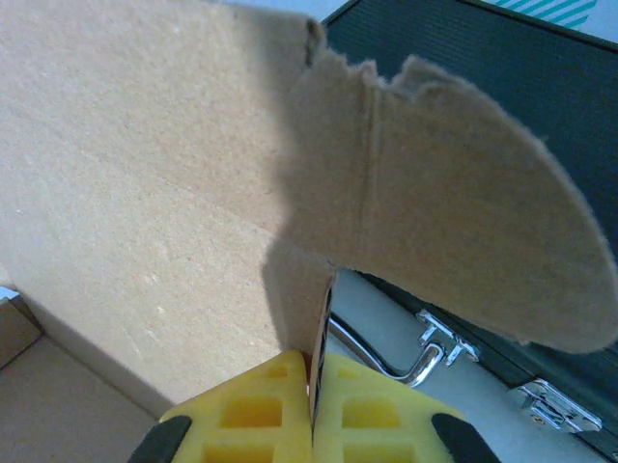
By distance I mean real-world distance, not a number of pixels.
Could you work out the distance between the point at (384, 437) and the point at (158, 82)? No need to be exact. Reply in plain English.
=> That's roughly 74mm.
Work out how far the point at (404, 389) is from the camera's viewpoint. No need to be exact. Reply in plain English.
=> 72mm.
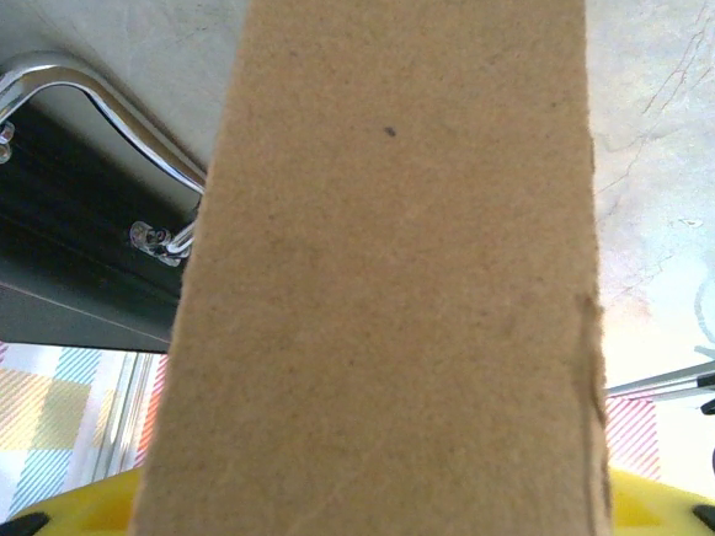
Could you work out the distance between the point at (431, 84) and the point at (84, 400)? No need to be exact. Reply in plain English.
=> That's roughly 747mm.
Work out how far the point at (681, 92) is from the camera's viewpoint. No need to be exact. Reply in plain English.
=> 139mm.
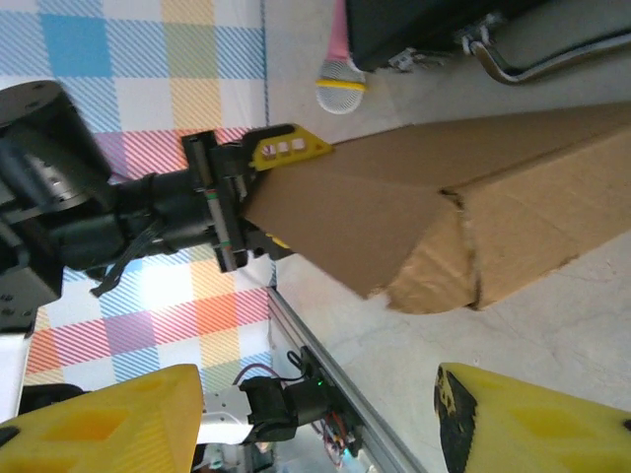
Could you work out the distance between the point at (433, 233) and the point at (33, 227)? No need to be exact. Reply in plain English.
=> That's roughly 251mm.
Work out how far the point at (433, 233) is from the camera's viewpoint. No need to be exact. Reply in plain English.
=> 113mm.
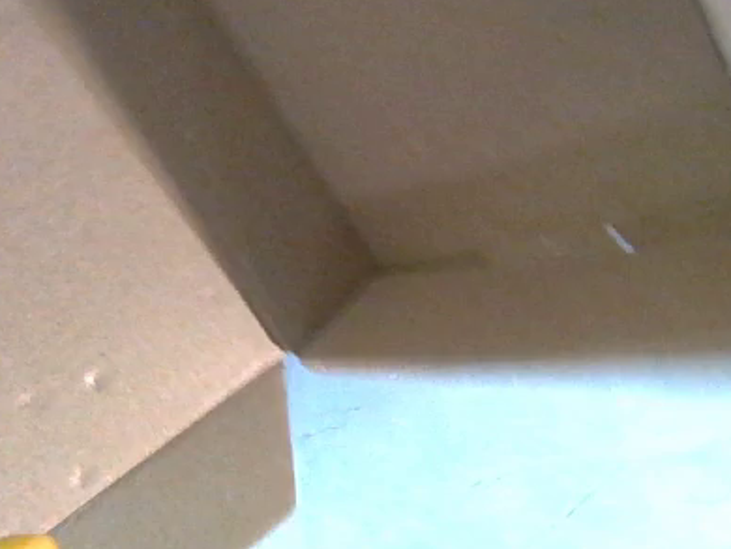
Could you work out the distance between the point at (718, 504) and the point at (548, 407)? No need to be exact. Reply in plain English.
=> That's roughly 74mm.
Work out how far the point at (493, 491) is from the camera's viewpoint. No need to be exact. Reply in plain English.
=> 342mm.
